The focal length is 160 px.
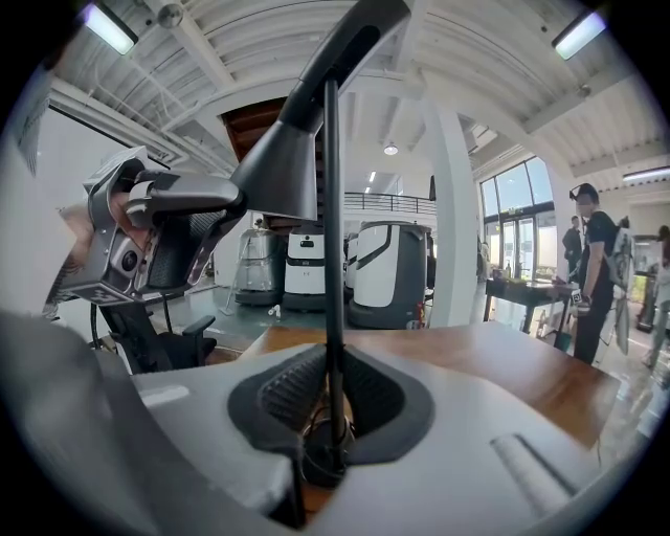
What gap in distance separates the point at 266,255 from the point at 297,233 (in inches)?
22.36

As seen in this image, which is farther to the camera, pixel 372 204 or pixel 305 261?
pixel 372 204

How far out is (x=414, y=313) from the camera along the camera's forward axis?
4.453 ft

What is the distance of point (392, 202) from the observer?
6341 mm

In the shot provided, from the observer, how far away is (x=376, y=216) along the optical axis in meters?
6.222

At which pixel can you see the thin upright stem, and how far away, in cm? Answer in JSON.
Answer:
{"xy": [332, 263], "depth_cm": 9.8}

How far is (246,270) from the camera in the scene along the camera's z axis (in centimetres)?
205.3

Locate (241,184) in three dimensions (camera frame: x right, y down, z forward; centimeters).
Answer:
(-9.5, -8.2, 13.2)

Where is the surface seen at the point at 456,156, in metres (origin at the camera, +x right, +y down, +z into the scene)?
(0.886, -0.821, 0.848)

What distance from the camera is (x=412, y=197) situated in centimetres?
620.5

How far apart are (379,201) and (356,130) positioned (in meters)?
3.000

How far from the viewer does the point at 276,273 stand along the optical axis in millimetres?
2175

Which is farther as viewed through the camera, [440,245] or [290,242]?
[290,242]

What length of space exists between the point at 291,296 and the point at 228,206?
6.131 ft

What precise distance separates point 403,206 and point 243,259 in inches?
265.52

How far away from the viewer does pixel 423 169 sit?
5.586 meters

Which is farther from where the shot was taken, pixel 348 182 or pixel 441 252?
pixel 348 182

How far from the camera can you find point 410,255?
4.475 ft
